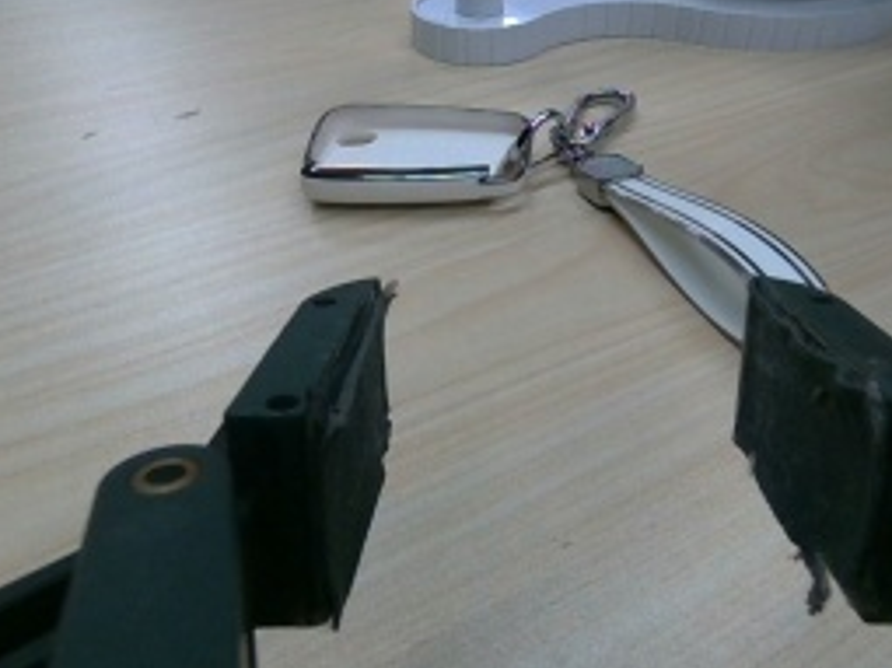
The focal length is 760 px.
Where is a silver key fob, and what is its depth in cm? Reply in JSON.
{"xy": [393, 152], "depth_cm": 22.2}
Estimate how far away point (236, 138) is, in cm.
25.8
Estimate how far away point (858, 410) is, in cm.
7.3
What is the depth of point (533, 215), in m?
0.22
